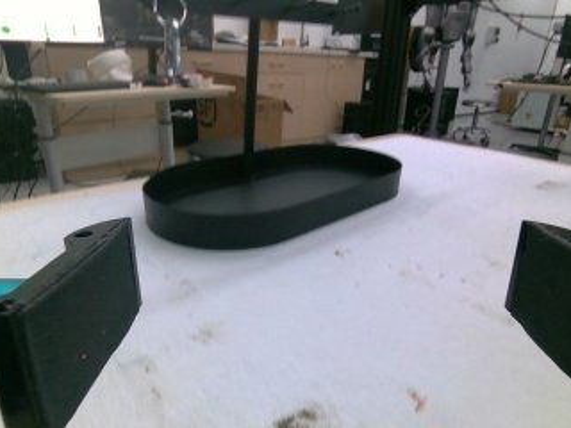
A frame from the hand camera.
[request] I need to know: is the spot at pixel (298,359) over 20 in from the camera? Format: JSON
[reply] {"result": false}
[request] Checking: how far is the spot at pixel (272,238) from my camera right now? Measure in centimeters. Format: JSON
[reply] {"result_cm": 30.2}
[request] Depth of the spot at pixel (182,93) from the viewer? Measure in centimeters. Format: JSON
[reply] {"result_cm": 152.6}
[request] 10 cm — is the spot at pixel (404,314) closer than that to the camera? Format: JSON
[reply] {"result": false}
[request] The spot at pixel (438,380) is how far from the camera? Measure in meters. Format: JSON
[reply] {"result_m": 0.181}
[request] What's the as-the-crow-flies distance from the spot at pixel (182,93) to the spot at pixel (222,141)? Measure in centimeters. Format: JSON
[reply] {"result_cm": 24.0}
